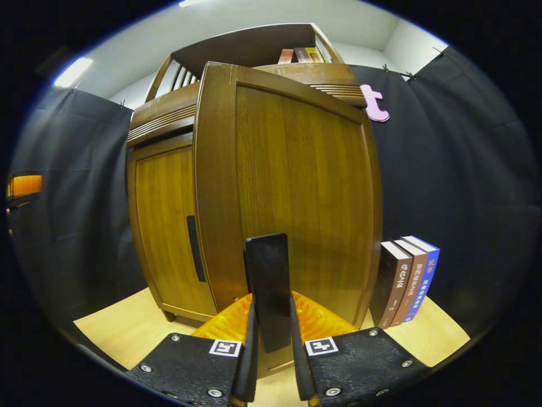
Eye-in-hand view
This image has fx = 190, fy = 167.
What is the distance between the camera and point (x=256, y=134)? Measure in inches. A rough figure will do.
I'd say 7 inches.

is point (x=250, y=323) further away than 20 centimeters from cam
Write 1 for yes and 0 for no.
0

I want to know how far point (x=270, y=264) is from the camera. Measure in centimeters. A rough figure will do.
13 centimeters.

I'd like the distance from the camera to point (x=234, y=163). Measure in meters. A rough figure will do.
I'd estimate 0.15 meters.

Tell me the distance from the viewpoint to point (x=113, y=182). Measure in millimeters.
Roughly 872 millimeters from the viewpoint.

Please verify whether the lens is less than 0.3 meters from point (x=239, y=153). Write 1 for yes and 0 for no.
1

